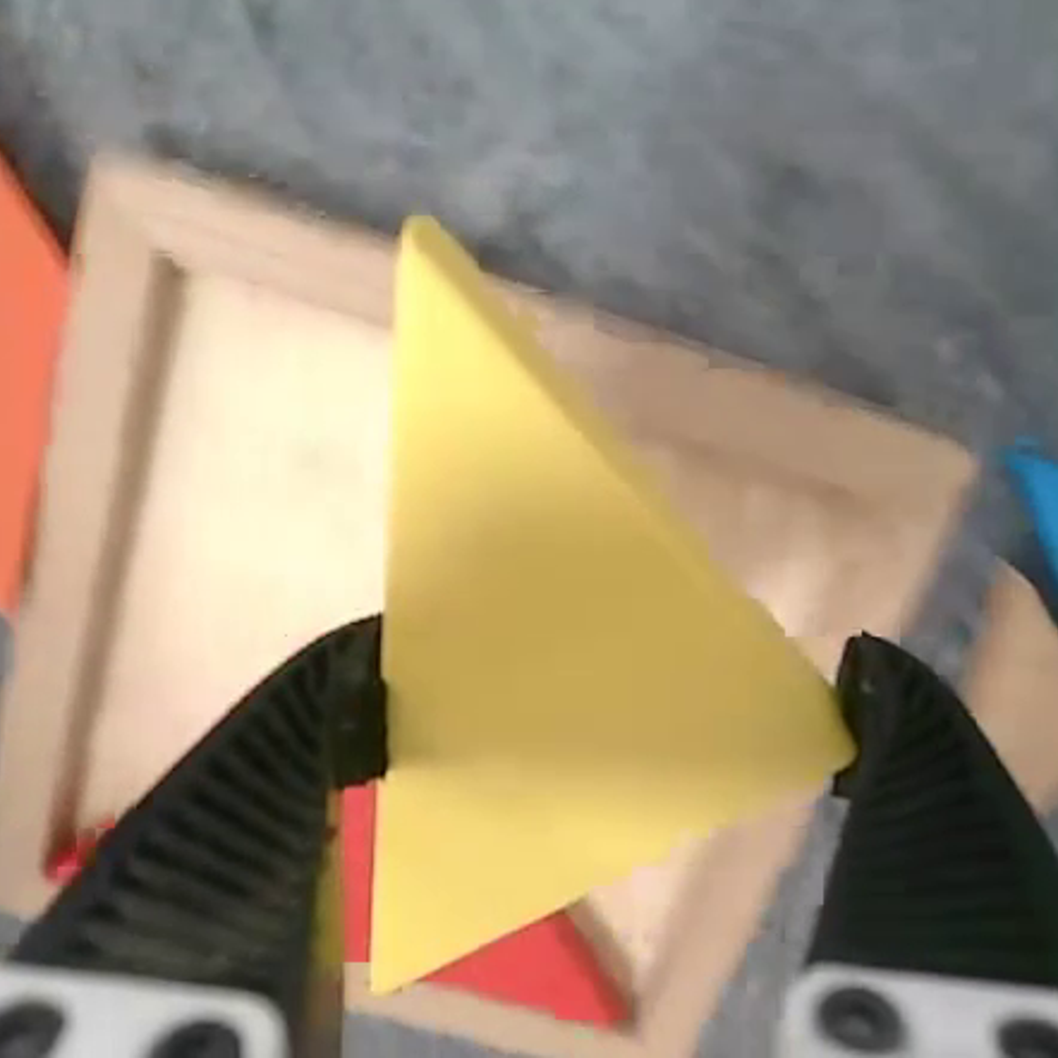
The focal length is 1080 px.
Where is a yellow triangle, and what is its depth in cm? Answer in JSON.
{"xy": [628, 633], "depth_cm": 10.7}
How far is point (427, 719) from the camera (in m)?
0.114
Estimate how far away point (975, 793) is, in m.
0.096
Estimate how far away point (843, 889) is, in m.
0.086
